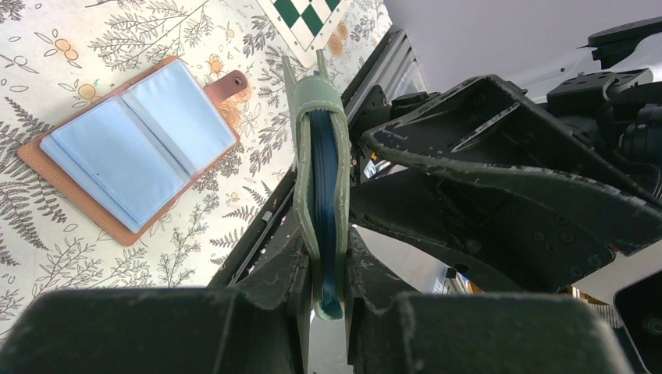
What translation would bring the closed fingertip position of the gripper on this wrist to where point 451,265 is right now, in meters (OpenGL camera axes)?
(0.067, -0.022, -0.032)

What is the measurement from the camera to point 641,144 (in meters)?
0.19

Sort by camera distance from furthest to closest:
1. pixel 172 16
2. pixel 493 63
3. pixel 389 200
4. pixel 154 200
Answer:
pixel 493 63
pixel 172 16
pixel 154 200
pixel 389 200

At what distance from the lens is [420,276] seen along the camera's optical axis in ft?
2.38

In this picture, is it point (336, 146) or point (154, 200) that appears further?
point (154, 200)

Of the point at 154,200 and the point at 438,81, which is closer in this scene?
the point at 154,200

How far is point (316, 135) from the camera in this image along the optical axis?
0.393ft

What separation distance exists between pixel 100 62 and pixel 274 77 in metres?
0.20

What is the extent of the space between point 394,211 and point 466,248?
4.3 cm

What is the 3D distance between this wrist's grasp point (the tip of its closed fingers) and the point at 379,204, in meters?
0.04

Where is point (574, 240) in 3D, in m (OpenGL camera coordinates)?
(0.115, -0.024, -0.158)

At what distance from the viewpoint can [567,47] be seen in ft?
2.14

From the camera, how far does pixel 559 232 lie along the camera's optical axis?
161 mm

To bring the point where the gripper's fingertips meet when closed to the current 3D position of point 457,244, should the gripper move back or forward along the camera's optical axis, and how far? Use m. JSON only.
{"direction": "forward", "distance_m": 0.026}

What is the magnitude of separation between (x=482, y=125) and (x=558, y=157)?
3.6 cm

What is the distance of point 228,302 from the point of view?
0.04 m

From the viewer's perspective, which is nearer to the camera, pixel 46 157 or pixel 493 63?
pixel 46 157

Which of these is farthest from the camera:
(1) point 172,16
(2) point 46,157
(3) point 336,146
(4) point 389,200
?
(1) point 172,16

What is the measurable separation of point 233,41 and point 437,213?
32.4 cm

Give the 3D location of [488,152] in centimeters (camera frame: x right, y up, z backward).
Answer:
(6.8, 1.7, -14.6)

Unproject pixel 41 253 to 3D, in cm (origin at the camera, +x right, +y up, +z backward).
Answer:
(-21.1, -4.6, -24.1)

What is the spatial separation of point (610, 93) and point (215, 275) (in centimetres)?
37.5

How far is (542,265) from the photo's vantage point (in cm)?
17.0

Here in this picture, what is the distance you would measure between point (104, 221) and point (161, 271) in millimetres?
67

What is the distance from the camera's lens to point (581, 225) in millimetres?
139

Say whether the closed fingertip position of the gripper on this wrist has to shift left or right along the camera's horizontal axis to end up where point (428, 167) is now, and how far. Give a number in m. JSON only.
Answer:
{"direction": "right", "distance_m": 0.040}

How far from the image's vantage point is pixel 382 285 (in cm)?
8.1
